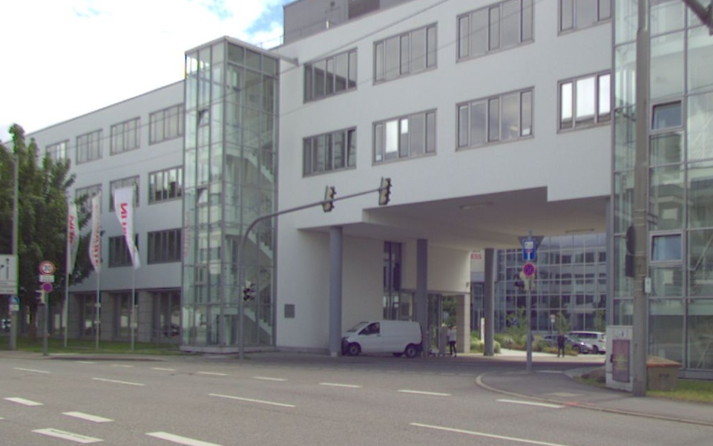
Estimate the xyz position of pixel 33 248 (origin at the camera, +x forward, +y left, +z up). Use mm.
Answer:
(40554, 16937, -1382)

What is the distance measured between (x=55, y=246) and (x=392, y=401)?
3472cm

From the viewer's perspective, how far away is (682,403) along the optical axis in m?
11.5

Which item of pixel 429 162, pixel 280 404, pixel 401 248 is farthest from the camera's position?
pixel 401 248

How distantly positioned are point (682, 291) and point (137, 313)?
4022cm

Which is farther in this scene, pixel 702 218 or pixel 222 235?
pixel 222 235

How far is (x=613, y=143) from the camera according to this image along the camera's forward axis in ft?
71.0

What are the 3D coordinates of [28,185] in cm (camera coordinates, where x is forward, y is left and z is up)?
(4228, 1775, 185)

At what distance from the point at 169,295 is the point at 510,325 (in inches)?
1170

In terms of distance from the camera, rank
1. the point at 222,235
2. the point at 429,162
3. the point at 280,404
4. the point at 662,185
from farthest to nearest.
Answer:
1. the point at 222,235
2. the point at 429,162
3. the point at 662,185
4. the point at 280,404

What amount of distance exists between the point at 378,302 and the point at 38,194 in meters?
19.4

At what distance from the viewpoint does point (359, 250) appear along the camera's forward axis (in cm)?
4108

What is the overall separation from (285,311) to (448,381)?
21.6 meters

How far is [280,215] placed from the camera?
37.2 metres

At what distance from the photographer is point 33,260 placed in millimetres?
41255

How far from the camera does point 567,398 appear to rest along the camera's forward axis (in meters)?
12.3

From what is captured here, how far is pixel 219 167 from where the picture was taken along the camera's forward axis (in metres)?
42.9

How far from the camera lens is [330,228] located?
39.5m

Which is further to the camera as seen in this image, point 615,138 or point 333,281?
point 333,281

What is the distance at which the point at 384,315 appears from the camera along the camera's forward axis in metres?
37.9

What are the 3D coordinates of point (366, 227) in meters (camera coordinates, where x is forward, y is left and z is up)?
(39.06, -0.57, -0.27)

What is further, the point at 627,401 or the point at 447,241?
the point at 447,241

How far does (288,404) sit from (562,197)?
19.5 meters
